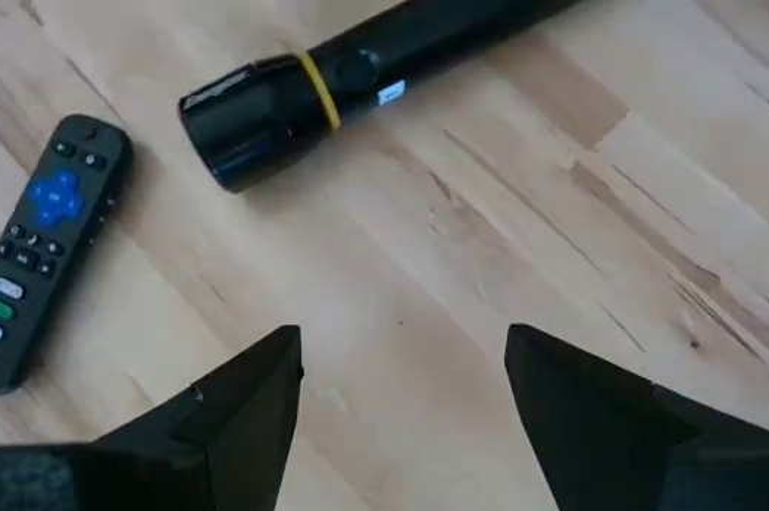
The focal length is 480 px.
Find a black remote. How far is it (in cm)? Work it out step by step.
Position in the image: (75, 185)
Opposite edges: (2, 235), (75, 273)
Size in pixels = √((75 - 2)² + (273 - 235)²) = 82 px
True size ≈ 3.8 cm
Depth = focal length · true size / size in pixels = 480 · 3.8 / 82 = 22.2 cm
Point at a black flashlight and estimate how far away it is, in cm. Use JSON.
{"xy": [260, 115], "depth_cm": 20.0}
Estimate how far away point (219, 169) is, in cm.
20.5
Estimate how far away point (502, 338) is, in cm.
22.1
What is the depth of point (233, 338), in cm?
23.1
